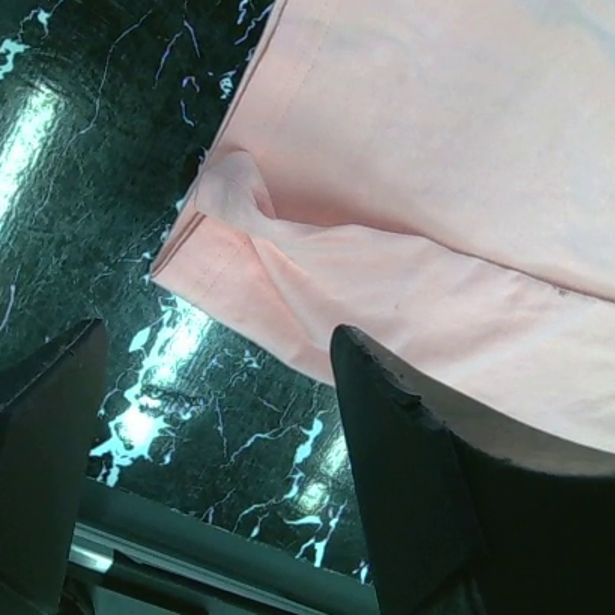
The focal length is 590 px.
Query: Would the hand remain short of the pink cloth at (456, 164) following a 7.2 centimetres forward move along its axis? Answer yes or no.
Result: yes
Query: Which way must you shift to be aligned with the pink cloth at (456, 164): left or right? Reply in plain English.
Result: Horizontally, the pink cloth at (456, 164) is offset from the gripper to the right.
